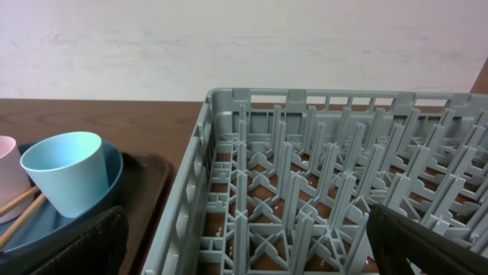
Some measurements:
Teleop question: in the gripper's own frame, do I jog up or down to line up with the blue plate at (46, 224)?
down
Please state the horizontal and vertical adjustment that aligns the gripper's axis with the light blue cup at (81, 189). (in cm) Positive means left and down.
+17.8, +9.6
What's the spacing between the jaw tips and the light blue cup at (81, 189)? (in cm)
25.2
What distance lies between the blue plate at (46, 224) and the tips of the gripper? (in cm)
30.5
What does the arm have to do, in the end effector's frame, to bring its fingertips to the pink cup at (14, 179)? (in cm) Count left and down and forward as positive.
+25.6, +8.7, +15.6
